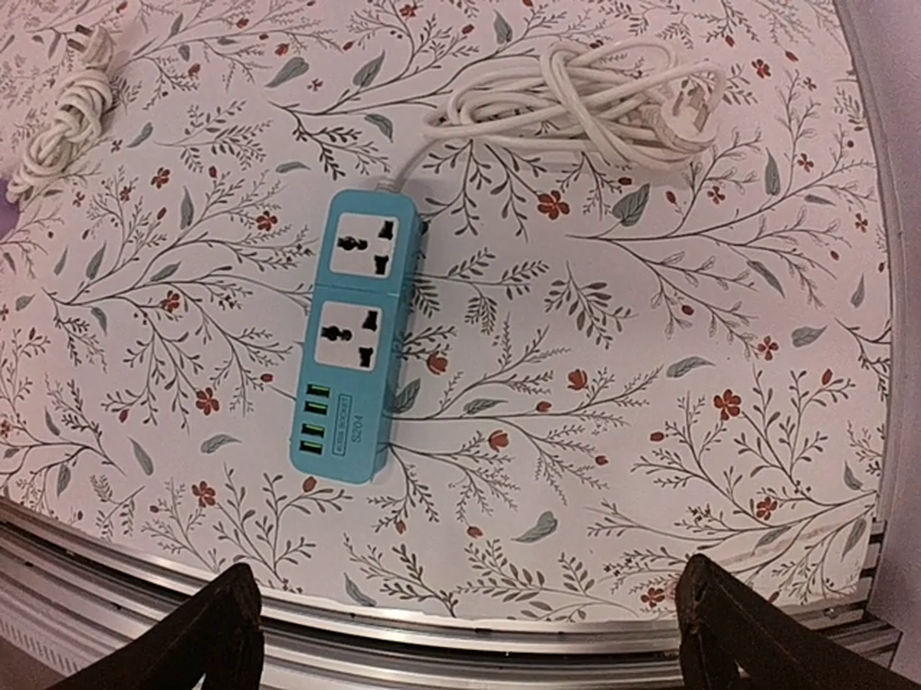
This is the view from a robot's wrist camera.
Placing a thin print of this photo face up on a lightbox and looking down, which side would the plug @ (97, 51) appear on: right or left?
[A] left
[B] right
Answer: [A]
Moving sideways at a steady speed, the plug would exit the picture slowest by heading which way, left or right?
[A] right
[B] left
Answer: [A]
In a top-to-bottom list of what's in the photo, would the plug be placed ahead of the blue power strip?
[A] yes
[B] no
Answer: [A]
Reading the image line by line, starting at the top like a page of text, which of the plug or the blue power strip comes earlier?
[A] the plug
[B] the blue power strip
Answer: [A]
